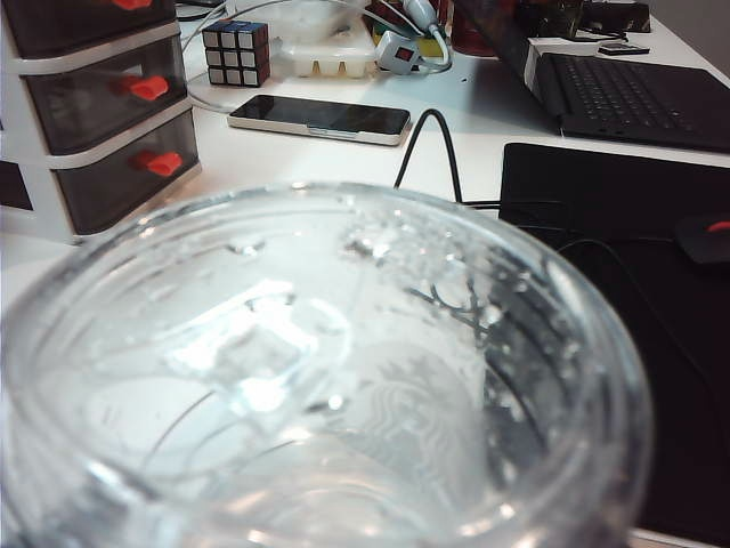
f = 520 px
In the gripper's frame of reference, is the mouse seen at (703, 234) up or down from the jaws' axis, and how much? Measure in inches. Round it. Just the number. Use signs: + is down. 2
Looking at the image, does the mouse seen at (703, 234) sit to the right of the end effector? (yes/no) Yes
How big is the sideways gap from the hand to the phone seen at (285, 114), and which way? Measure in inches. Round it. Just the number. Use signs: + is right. -3
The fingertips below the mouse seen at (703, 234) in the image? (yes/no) Yes
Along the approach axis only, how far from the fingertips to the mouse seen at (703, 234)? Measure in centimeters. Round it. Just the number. 22
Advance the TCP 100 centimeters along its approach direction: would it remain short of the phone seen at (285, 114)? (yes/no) No
